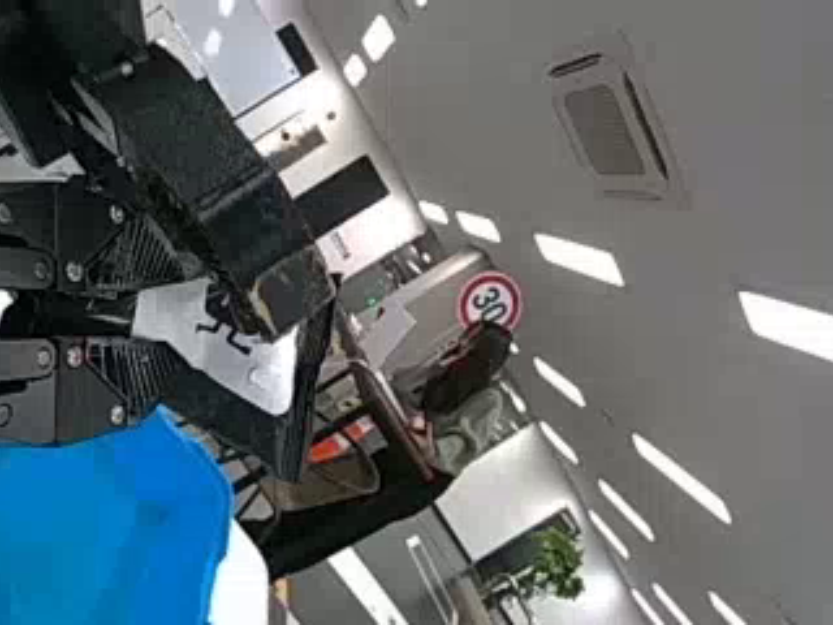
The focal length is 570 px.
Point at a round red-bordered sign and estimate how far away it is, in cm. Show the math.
Location: (490, 303)
Opposite edges: (459, 300), (521, 300)
Apparent size = 521 − 459 = 62 px
Physical size ≈ 40.7 cm
Depth = focal length × physical size / apparent size = 570 × 40.7 / 62 = 374.2 cm
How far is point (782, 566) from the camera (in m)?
3.91
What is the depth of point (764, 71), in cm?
204.6
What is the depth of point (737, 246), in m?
2.63
